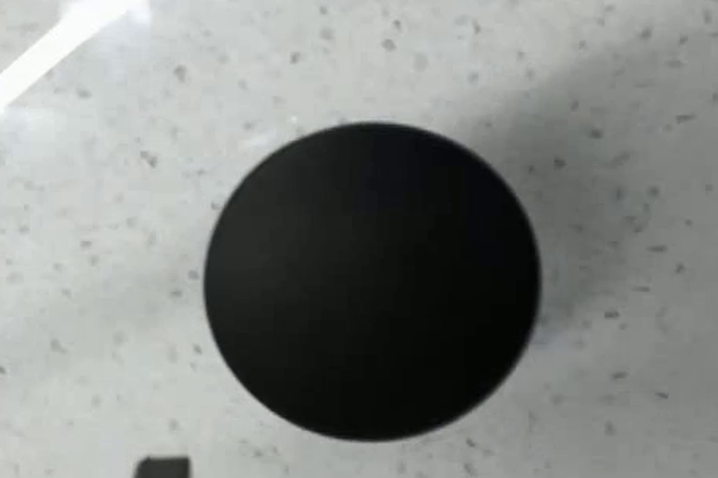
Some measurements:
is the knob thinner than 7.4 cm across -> Yes
